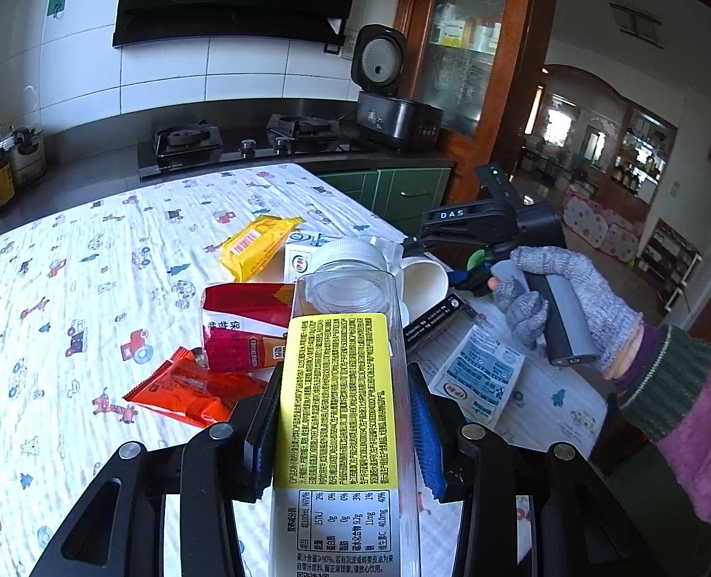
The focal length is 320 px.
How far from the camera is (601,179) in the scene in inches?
140.88

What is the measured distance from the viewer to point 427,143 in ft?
3.563

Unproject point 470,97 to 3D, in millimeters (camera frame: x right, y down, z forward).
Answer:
(475, -785, 1071)

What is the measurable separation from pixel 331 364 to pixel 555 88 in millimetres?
5868

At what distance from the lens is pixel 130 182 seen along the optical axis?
0.561m

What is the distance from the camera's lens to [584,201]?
3.056m

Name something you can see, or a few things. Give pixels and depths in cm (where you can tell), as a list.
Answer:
- red-and-white pouch (242, 323): 21.9 cm
- clear plastic bottle (340, 369)
- orange packet (191, 385): 19.3 cm
- patterned tablecloth (62, 292)
- cup (422, 277): 31.9 cm
- flattened blue-and-white carton (479, 374): 24.9 cm

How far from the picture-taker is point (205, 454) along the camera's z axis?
6.2cm

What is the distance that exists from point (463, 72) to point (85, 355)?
1462mm

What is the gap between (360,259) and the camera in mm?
137

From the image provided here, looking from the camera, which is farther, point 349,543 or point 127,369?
point 127,369

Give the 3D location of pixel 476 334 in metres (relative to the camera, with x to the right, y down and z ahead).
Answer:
(0.116, 0.043, 0.286)

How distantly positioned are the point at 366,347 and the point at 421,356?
0.715 feet

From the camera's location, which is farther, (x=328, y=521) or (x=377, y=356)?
(x=377, y=356)

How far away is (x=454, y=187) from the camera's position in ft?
4.066

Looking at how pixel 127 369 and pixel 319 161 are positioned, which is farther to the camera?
pixel 319 161

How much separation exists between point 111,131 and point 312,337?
1186mm

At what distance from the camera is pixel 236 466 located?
0.067 meters
